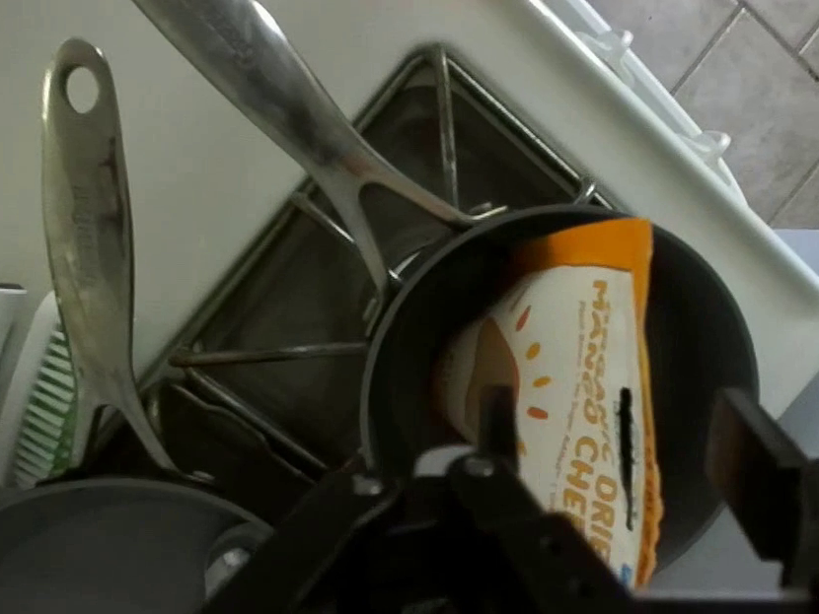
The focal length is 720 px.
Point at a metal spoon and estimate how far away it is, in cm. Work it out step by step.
Pixel: (84, 159)
Edges: (58, 51), (117, 410)
Span in pixels = √((117 - 58)² + (410 - 51)²) = 364 px
True span ≈ 13.2 cm
Depth = focal length · true span / span in pixels = 720 · 13.2 / 364 = 26.1 cm
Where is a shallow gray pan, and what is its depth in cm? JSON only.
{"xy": [66, 570], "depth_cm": 34.6}
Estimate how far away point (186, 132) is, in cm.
35.9
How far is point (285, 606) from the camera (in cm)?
9.0
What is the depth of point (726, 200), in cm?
40.3
